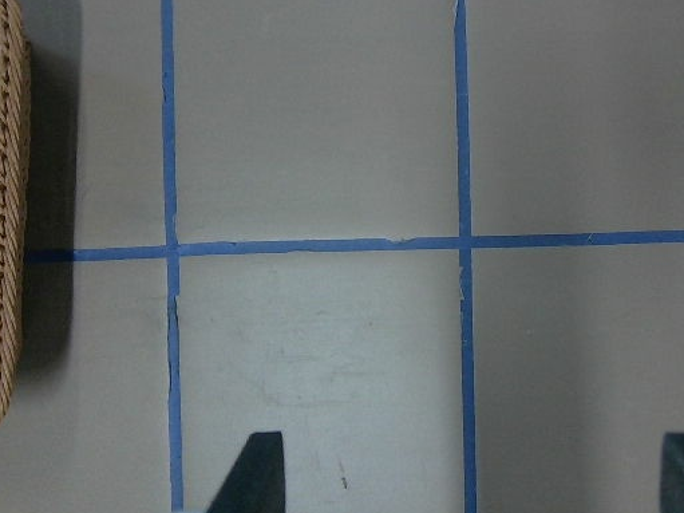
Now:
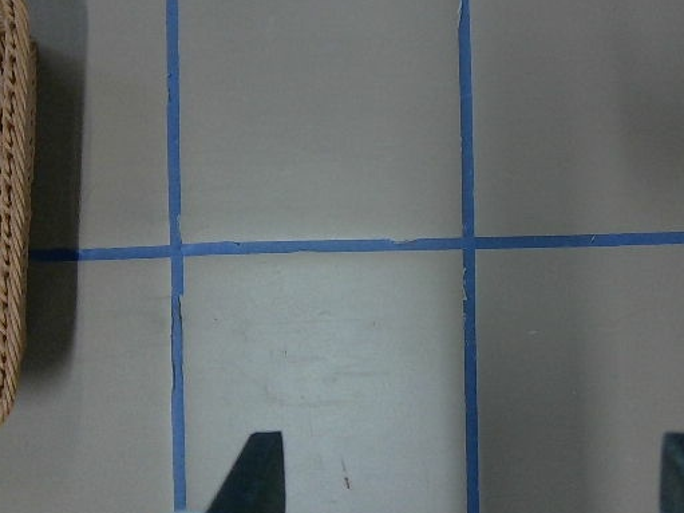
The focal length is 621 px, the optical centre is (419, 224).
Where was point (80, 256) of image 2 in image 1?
[76, 257]
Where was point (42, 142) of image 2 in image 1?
[37, 143]
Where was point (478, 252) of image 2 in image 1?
[475, 251]
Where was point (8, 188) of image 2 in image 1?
[3, 188]
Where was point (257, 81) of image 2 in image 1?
[253, 80]
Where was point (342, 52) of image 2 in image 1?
[337, 51]
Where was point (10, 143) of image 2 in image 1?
[4, 144]
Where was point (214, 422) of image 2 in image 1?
[211, 423]
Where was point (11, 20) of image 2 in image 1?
[4, 20]
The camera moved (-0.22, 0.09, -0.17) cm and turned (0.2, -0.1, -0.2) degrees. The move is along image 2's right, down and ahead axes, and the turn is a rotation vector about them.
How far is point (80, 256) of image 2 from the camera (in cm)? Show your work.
Match in image 1: (76, 257)
Lens distortion: small
Without the rotation = (76, 257) rotated by (-0.2, 0.1, 0.2) degrees = (77, 258)
Shift in x = 77 - 80 = -3 px, too small to triangulate
Estimated depth: about 50.7 cm
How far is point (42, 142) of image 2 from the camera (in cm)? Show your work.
Match in image 1: (37, 143)
Lens distortion: small
Without the rotation = (37, 143) rotated by (-0.2, 0.1, 0.2) degrees = (39, 144)
Shift in x = 39 - 42 = -3 px, too small to triangulate
Estimated depth: about 50.8 cm
